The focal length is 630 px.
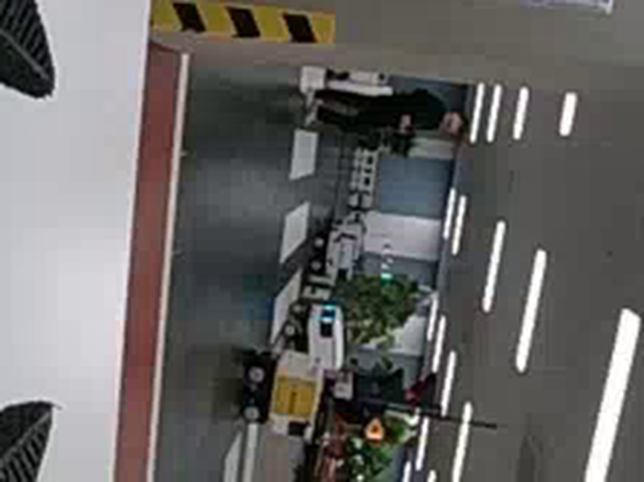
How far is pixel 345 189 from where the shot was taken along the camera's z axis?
1180.3 centimetres

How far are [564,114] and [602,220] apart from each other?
177.5 centimetres

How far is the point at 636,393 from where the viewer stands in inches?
150.01

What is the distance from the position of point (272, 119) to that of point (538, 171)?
3.249m

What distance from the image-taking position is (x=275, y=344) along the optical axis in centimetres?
723.6

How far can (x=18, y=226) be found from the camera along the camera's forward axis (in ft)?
1.350

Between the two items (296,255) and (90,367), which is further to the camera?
(296,255)

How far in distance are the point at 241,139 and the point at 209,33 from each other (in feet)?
7.757

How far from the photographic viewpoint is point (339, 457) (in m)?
12.124

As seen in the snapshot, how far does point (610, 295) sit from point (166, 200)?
10.386 feet

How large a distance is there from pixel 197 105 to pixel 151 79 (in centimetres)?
69.8

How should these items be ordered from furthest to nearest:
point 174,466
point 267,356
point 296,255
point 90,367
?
1. point 296,255
2. point 267,356
3. point 174,466
4. point 90,367

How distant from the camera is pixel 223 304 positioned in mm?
4688

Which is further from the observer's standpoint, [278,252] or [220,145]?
[278,252]

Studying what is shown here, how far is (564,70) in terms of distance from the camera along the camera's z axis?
7.020ft

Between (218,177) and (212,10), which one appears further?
(218,177)

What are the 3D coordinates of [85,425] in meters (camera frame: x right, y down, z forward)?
(-0.213, 0.166, 0.552)

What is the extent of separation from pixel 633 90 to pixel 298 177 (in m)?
5.233

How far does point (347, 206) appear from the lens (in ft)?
38.201

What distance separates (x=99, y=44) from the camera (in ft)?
1.593

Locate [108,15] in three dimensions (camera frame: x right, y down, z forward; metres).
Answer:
(-0.170, -0.179, 0.492)

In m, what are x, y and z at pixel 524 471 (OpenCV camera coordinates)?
(1.914, 2.199, 5.966)

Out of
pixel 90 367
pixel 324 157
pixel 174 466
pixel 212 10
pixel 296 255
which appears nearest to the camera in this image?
pixel 90 367
